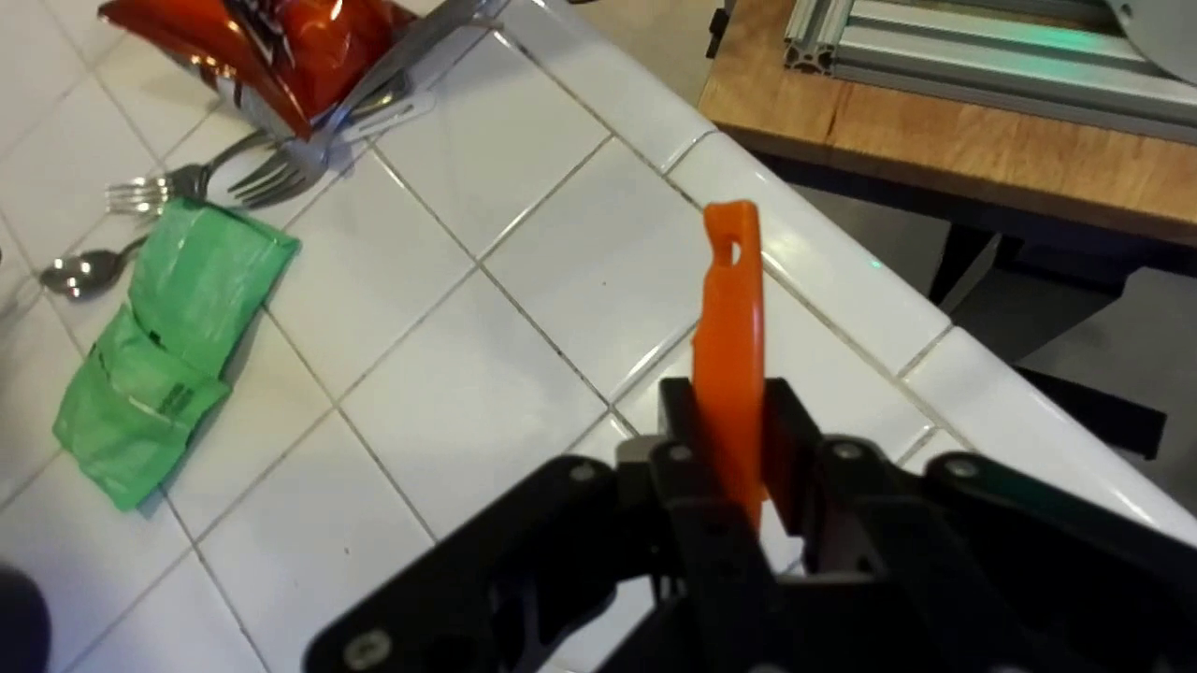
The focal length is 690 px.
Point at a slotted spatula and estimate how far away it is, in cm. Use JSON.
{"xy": [732, 318], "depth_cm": 16.0}
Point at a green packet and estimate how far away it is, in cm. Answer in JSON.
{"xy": [178, 346], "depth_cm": 39.9}
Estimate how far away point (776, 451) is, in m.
0.152
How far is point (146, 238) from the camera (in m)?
0.408
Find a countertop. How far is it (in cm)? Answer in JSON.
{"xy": [421, 402], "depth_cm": 37.5}
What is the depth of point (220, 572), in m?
0.380
